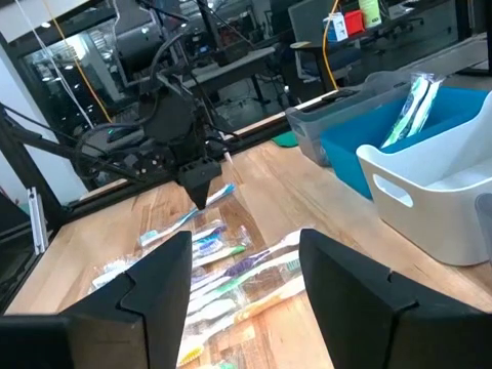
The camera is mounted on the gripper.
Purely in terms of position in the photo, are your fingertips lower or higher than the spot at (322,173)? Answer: lower
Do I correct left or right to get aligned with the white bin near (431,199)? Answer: right
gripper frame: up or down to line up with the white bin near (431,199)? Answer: down
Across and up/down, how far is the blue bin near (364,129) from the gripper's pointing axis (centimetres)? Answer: right: 20.3 centimetres, then down: 3.9 centimetres
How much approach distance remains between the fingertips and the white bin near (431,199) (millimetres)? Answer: 139 millimetres
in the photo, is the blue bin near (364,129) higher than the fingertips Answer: yes
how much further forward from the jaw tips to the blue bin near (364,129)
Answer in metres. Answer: 0.392 metres
